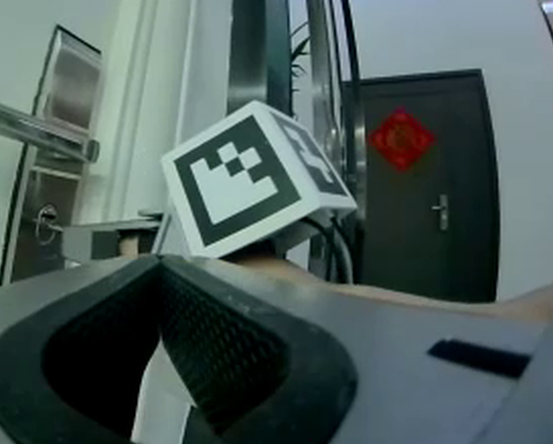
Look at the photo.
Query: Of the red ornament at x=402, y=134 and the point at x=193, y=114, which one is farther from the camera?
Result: red ornament at x=402, y=134
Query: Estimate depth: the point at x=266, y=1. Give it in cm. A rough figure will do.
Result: 66
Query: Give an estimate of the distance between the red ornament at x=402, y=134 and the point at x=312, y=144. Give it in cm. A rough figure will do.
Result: 442
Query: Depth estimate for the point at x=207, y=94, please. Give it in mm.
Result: 506
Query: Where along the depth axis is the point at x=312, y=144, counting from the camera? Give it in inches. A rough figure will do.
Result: 8
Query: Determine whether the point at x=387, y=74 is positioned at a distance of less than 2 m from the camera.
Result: no
